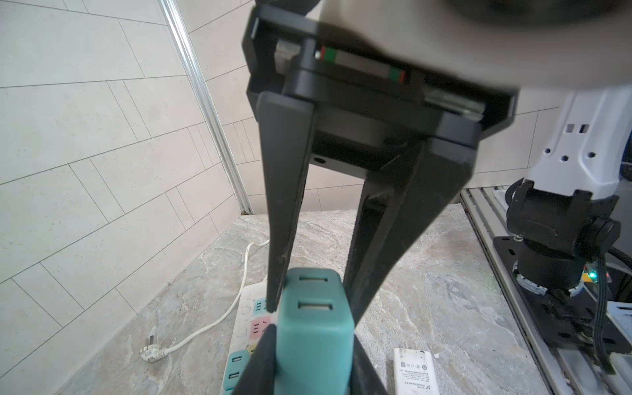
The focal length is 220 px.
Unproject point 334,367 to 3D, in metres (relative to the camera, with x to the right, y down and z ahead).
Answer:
(0.009, 0.047, 0.069)

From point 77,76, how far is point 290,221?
25.43 inches

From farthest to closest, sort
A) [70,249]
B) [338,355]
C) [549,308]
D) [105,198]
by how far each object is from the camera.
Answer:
[105,198] → [70,249] → [549,308] → [338,355]

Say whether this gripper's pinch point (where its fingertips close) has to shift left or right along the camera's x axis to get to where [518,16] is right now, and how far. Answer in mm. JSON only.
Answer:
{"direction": "right", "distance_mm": 43}

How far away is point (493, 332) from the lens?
0.296 meters

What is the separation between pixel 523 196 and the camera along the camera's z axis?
11.37 inches

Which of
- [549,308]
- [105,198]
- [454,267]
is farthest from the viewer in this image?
[105,198]

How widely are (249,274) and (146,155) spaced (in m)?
0.390

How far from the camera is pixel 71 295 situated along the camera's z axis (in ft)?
1.413

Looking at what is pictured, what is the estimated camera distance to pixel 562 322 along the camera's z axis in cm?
27.6

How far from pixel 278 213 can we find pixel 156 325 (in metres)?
0.534

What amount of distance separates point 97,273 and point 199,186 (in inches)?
12.55

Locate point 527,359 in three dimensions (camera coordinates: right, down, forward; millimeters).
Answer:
(263, 170, 262)

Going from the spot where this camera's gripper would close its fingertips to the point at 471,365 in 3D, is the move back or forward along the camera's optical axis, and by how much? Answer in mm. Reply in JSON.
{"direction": "forward", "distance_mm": 176}

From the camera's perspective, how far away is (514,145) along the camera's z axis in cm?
52.9

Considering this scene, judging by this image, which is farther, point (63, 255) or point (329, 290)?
point (63, 255)

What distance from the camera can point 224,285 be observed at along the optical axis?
51.3 centimetres

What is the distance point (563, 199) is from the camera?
10.18 inches

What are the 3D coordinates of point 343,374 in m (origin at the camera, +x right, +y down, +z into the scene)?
(0.011, 0.049, 0.069)

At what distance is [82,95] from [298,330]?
2.153 feet

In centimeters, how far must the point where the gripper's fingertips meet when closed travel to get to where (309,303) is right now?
2.0

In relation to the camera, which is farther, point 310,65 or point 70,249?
point 70,249

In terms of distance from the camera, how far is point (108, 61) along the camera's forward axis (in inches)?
19.79

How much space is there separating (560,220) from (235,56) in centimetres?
76.0

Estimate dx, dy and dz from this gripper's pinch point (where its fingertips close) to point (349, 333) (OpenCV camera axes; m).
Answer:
(0.013, -0.012, -0.024)

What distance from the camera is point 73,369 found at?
42.0 cm

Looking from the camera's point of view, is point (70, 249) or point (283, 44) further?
point (70, 249)
